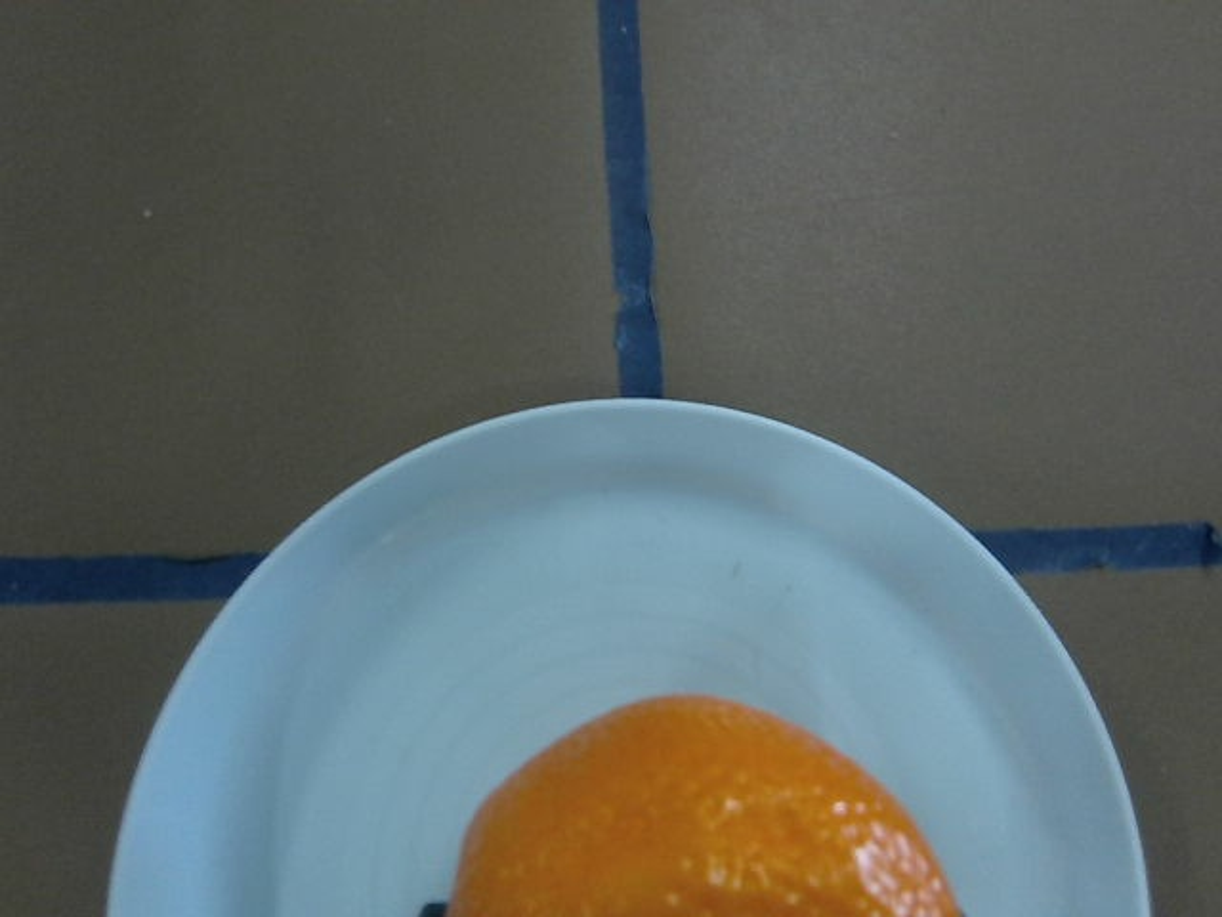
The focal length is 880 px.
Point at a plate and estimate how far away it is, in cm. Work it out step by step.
Position in the image: (554, 564)
Opposite edges: (191, 658), (1068, 658)
Size in the image = 1068 - 191 = 877 px
Actual size: about 17.0 cm
Depth = focal length * actual size / size in the image = 880 * 17.0 / 877 = 17.1 cm
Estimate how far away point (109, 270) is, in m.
0.201
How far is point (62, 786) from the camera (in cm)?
18.1
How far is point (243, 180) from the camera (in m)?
0.206
